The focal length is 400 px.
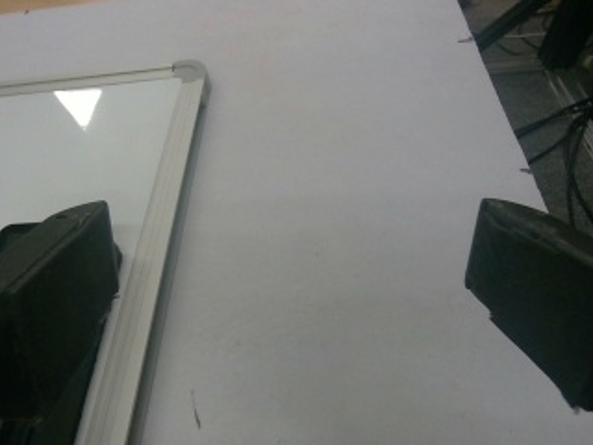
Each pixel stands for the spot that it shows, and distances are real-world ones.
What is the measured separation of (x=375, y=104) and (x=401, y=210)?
8.3 cm

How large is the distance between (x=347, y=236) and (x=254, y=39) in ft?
0.64

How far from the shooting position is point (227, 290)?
18.8 cm

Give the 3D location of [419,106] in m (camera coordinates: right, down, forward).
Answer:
(0.074, -0.071, 0.252)

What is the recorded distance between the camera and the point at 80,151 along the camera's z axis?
247 millimetres

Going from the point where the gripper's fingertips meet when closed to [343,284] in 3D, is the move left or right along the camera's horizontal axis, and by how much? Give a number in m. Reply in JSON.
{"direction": "right", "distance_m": 0.022}

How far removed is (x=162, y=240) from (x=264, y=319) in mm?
66

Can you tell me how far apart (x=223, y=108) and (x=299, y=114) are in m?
0.05

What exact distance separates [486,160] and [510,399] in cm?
12.2

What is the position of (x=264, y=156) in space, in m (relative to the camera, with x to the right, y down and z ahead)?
(-0.019, -0.039, 0.237)

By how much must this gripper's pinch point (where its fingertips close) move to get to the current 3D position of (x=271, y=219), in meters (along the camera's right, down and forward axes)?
(-0.013, -0.008, 0.097)

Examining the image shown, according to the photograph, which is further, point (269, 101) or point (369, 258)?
point (269, 101)

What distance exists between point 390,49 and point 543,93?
1.37 m

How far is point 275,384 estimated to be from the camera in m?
0.16

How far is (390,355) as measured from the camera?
0.17 metres

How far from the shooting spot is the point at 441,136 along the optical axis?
9.27 inches

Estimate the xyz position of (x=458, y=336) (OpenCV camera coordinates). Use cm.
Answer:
(6.5, 4.6, 16.8)

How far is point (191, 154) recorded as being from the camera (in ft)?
0.79

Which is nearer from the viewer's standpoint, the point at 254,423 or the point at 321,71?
the point at 254,423

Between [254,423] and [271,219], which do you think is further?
[271,219]

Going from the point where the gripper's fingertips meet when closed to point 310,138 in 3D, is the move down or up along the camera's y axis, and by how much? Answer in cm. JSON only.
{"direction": "up", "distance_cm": 5.7}

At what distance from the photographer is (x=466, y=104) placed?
0.816 feet

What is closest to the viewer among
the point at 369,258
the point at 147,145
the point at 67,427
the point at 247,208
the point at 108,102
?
the point at 67,427

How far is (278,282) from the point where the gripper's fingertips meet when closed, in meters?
0.08

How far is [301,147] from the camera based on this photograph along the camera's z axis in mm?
239

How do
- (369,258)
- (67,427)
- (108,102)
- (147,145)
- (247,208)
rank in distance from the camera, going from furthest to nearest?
(108,102), (147,145), (247,208), (369,258), (67,427)

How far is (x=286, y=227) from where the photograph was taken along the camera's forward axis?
0.21m
